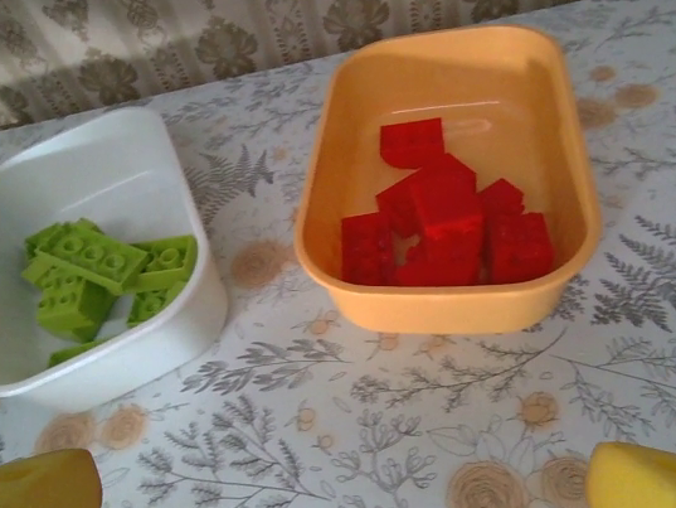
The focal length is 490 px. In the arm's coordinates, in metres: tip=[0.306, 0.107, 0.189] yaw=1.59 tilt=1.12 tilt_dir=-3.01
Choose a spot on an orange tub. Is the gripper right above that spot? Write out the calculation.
Orange tub: at (460, 78)
Where the gripper would land: below the image
Offset right in the image ≈ 0.075 m
Offset up in the image ≈ 0.346 m
Image right, in the arm's axes = (cos(yaw), sin(yaw)) = (cos(1.59), sin(1.59)) = (-0.019, 1.000)
Image up, in the arm's axes = (-sin(yaw), cos(yaw)) = (-1.000, -0.019)
Move = offset right × image right + offset up × image up = 0.075 × (-0.019, 1.000) + 0.346 × (-1.000, -0.019) = (-0.347, 0.068) m
New position = tip + move = (0.306, 0.107) + (-0.347, 0.068) = (-0.041, 0.175) m
Length of the move = √((-0.347)² + 0.068²) = 0.354 m
Lined up (within 0.02 m)? 0.354 ≥ 0.02, so no
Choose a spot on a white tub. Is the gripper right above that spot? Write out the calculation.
White tub: at (121, 173)
Where the gripper would land: below the image
Offset right in the image ≈ -0.233 m
Offset up in the image ≈ 0.332 m
Image right, in the arm's axes = (cos(yaw), sin(yaw)) = (cos(1.59), sin(1.59)) = (-0.019, 1.000)
Image up, in the arm's axes = (-sin(yaw), cos(yaw)) = (-1.000, -0.019)
Move = offset right × image right + offset up × image up = -0.233 × (-0.019, 1.000) + 0.332 × (-1.000, -0.019) = (-0.328, -0.239) m
New position = tip + move = (0.306, 0.107) + (-0.328, -0.239) = (-0.022, -0.132) m
Length of the move = √((-0.328)² + (-0.239)²) = 0.406 m
Lined up (within 0.02 m)? 0.406 ≥ 0.02, so no
